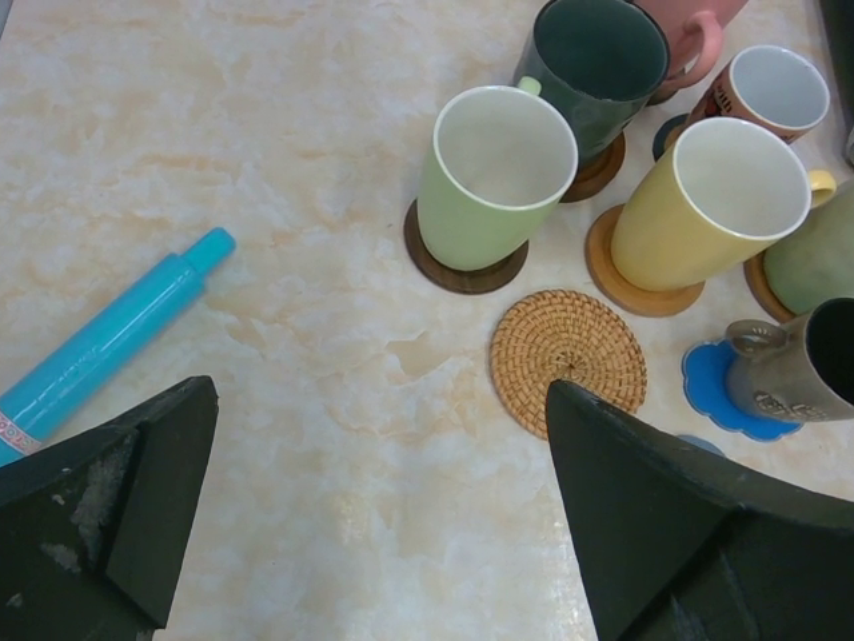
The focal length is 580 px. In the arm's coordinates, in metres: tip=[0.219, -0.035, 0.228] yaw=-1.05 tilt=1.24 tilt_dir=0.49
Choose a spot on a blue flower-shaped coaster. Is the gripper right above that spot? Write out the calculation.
Blue flower-shaped coaster: pixel (706, 361)
Where the gripper would land: (343, 479)
Error right in the picture ≈ 0.251 m
Error up in the picture ≈ 0.081 m
Picture right, in the arm's axes = (cos(yaw), sin(yaw)) = (cos(-1.05), sin(-1.05)) = (0.498, -0.867)
Picture up, in the arm's axes = (-sin(yaw), cos(yaw)) = (0.867, 0.498)
Move = error right × picture right + error up × picture up = 0.251 × (0.498, -0.867) + 0.081 × (0.867, 0.498) = (0.195, -0.177) m
New position = tip + move = (0.219, -0.035) + (0.195, -0.177) = (0.414, -0.212) m
Length of the move = √(0.195² + (-0.177)²) = 0.263 m
Lined up (within 0.02 m)? 0.263 ≥ 0.02, so no
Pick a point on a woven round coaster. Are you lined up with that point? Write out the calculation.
Woven round coaster: pixel (565, 339)
Where the gripper would land: (343, 479)
Error right in the picture ≈ 0.148 m
Error up in the picture ≈ 0.093 m
Picture right, in the arm's axes = (cos(yaw), sin(yaw)) = (cos(-1.05), sin(-1.05)) = (0.498, -0.867)
Picture up, in the arm's axes = (-sin(yaw), cos(yaw)) = (0.867, 0.498)
Move = error right × picture right + error up × picture up = 0.148 × (0.498, -0.867) + 0.093 × (0.867, 0.498) = (0.154, -0.082) m
New position = tip + move = (0.219, -0.035) + (0.154, -0.082) = (0.373, -0.117) m
Length of the move = √(0.154² + (-0.082)²) = 0.174 m
Lined up (within 0.02 m)? 0.174 ≥ 0.02, so no
